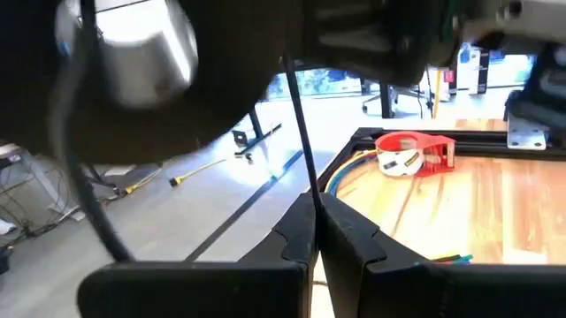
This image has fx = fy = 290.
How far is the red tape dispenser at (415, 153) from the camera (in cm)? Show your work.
Physical size ≈ 8.0 cm
Opposite edges: (415, 132), (415, 174)
Size in pixels = 174 - 132 = 42 px
Depth = focal length · physical size / size in pixels = 290 · 8.0 / 42 = 55.2 cm
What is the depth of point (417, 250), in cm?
37.6
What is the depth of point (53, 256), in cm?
208.5
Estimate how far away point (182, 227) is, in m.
2.035
